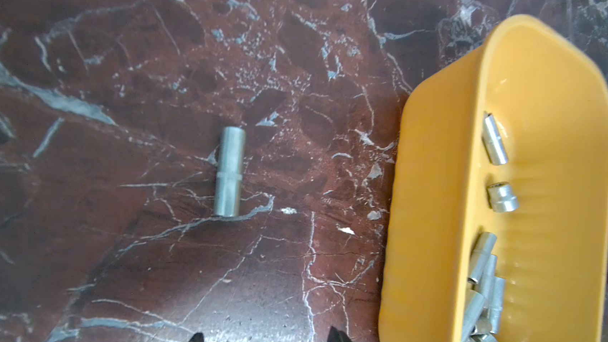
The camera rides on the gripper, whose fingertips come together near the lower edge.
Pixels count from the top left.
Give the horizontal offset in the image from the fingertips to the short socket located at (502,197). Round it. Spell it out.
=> twenty-two centimetres to the right
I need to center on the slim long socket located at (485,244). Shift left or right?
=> right
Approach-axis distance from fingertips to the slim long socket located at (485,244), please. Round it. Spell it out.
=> twelve centimetres
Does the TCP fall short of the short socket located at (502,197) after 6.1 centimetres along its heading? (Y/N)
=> Y
